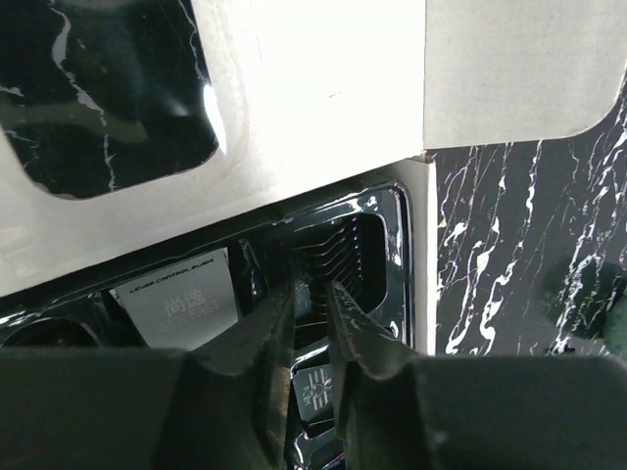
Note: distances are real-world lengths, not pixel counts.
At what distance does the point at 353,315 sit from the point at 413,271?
7.2 cm

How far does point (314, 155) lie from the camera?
0.381 ft

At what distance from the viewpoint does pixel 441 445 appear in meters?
0.029

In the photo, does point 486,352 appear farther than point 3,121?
Yes

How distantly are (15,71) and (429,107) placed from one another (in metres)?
0.134

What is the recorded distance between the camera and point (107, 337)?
0.120m

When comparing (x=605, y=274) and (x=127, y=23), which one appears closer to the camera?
(x=127, y=23)

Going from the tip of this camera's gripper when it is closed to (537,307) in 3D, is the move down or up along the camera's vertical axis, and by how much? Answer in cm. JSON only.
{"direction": "down", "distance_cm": 4.9}

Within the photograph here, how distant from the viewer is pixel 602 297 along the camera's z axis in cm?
44.6

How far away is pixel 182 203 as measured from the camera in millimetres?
102

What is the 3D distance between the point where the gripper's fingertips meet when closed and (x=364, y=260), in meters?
0.027

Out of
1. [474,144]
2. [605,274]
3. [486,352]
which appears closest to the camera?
[474,144]

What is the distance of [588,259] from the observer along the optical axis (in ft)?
1.272

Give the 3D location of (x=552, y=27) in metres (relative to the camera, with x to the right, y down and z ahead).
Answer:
(0.058, -0.052, 0.092)

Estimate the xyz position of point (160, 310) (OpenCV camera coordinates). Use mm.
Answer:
(-54, 25, 133)

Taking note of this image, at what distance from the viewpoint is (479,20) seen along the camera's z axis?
0.340ft

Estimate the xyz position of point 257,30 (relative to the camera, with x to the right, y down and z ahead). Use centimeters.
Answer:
(-1.4, -5.1, 9.3)

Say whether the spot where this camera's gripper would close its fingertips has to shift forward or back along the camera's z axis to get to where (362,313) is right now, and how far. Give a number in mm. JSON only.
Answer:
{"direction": "back", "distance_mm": 44}

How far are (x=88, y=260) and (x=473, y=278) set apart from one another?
271 millimetres

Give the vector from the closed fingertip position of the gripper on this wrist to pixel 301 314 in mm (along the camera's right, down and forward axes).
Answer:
(-4, 12, 8)

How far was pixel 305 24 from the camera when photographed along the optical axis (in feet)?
0.323

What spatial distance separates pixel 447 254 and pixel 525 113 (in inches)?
6.79

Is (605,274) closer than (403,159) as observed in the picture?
No

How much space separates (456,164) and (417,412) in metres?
0.228

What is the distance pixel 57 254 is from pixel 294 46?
0.079 metres

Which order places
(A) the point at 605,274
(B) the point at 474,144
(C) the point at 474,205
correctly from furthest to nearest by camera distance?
(A) the point at 605,274
(C) the point at 474,205
(B) the point at 474,144

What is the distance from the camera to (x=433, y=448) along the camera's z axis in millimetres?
30
